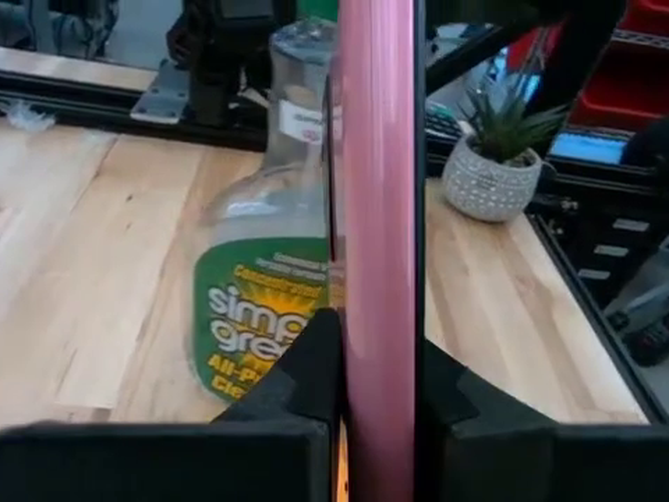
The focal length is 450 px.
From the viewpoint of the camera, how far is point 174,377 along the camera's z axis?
27.9 centimetres

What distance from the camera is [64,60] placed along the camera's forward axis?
1.913 ft

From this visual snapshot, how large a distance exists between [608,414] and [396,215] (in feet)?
1.123

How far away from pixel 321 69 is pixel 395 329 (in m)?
0.159

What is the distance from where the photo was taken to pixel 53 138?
0.448 m

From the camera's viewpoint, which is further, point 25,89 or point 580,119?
point 580,119

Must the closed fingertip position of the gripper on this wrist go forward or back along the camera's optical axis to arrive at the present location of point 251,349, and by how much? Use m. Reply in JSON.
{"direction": "forward", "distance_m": 0.107}

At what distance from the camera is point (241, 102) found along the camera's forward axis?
0.506 meters

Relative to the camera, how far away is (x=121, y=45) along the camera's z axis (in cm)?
252.0

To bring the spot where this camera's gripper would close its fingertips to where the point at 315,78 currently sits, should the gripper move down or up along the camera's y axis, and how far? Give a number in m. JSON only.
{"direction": "up", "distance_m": 0.095}

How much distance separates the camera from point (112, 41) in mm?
2541

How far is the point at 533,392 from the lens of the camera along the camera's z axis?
328 millimetres

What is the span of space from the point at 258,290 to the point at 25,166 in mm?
337

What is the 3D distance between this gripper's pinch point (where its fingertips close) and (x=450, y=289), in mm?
302

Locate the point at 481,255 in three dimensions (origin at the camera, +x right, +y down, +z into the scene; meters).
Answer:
(0.142, 0.005, 0.443)

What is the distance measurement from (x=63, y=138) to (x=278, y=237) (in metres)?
0.381

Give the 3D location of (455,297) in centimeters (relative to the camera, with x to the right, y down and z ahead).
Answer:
(10.2, 4.0, 38.9)

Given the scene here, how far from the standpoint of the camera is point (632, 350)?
4.645ft

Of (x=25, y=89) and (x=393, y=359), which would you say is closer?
(x=393, y=359)

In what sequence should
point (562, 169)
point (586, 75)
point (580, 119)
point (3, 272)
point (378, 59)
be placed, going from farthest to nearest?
point (580, 119)
point (562, 169)
point (586, 75)
point (3, 272)
point (378, 59)

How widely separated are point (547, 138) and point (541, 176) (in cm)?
9.3

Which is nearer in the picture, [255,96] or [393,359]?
[393,359]

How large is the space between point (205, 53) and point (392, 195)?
1.424ft

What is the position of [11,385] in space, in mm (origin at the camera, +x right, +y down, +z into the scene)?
(-187, 78, 252)

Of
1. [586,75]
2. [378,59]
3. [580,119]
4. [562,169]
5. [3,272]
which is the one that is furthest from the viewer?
[580,119]

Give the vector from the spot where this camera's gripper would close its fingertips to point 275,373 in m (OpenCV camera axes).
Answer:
(-0.016, 0.000, -0.036)

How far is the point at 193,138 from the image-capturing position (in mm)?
487
